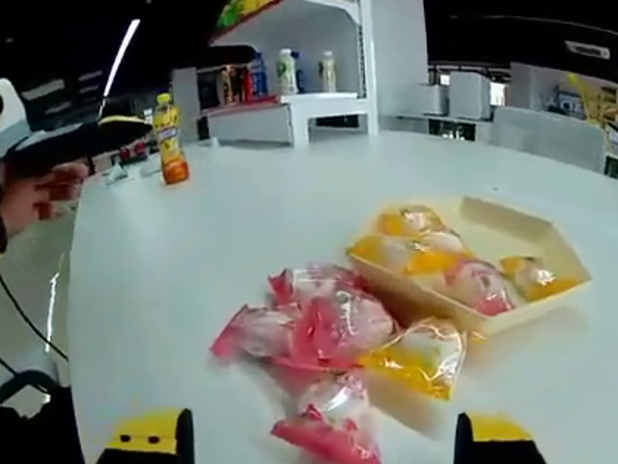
The distance between the lens and the spot at pixel (133, 391) is sixteen centimetres.
Along the camera's viewing axis, the spot at pixel (162, 335) is twenty-one centimetres out.
In camera coordinates, the spot at pixel (86, 414) has a depth of thirteen centimetres.
Weighing the spot at pixel (496, 115) against the spot at pixel (553, 190) for camera distance, the nearer is the spot at pixel (553, 190).
The spot at pixel (255, 432) has a depth from the camera of thirteen centimetres.
The image puts the spot at pixel (418, 177) at a depth of fifty-three centimetres.
A straight line from the spot at pixel (133, 391) to the spot at pixel (418, 177) would be fifty-three centimetres long.
The direct distance between the spot at pixel (255, 432) and the spot at pixel (162, 335) works out to twelve centimetres.
